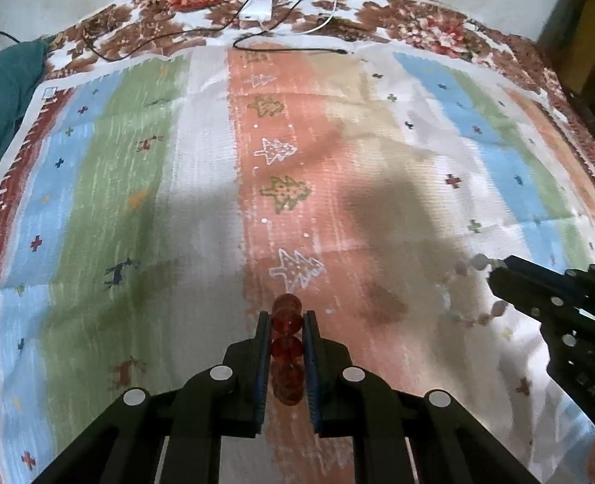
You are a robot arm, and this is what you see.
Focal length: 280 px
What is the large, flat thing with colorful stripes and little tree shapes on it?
It is a striped cloth spread out over the surface.
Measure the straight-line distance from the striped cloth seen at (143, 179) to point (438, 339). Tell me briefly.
The distance of the striped cloth seen at (143, 179) from point (438, 339) is about 30.7 cm.
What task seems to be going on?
Robot grippers handling beaded bracelets
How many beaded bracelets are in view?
There are two beaded bracelets.
